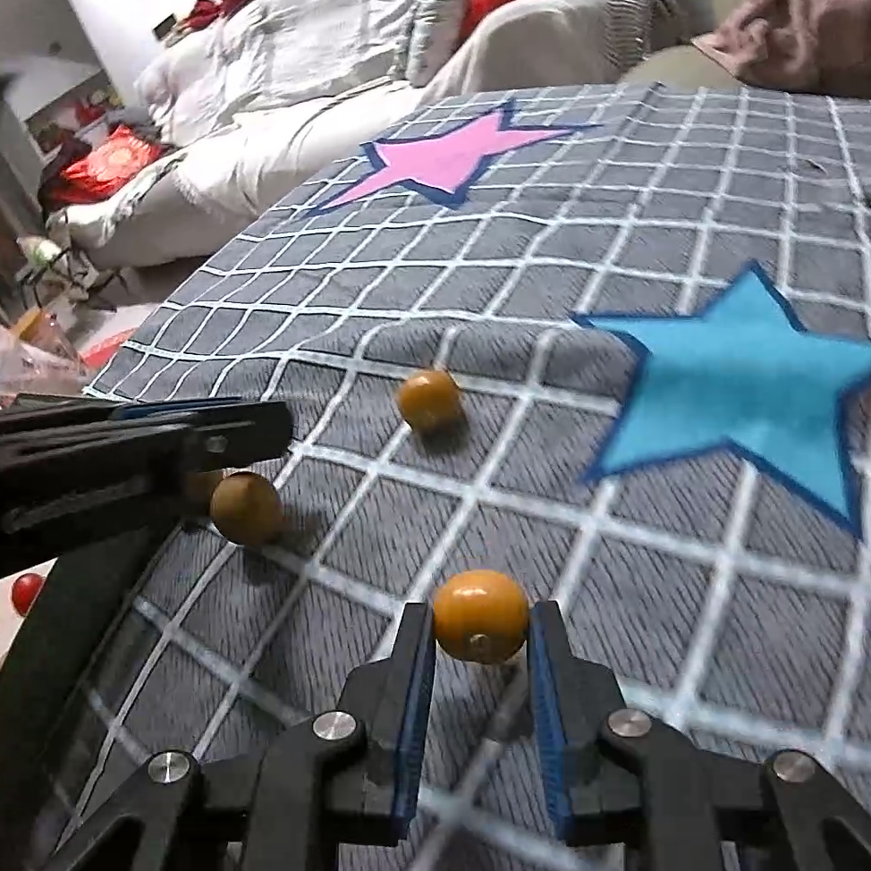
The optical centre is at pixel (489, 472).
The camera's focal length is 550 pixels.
Tell me the coordinates of the blue star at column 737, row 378 in the camera's frame of reference, where the axes are x right, y down, z forward, in m. Answer: [0.084, -0.033, 0.161]
